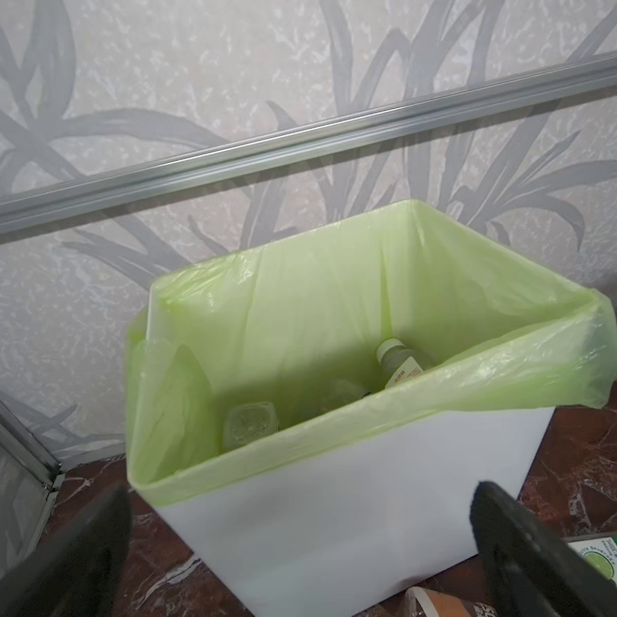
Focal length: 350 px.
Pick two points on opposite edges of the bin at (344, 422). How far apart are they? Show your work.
Physical size: about 36.0 cm
Edges: (319, 227), (426, 577)
Size in pixels = sqrt((426 - 319)^2 + (577 - 227)^2) = 366 px
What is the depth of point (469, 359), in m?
0.192
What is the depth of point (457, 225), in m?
0.309
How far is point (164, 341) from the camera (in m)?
0.283
